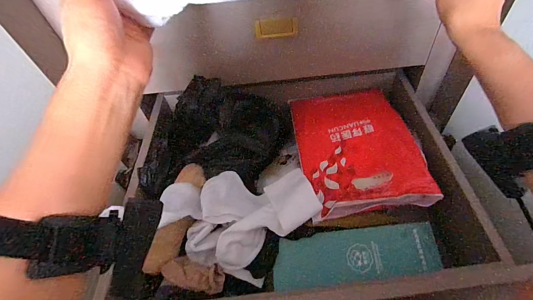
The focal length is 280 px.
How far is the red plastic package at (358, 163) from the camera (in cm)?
54.8
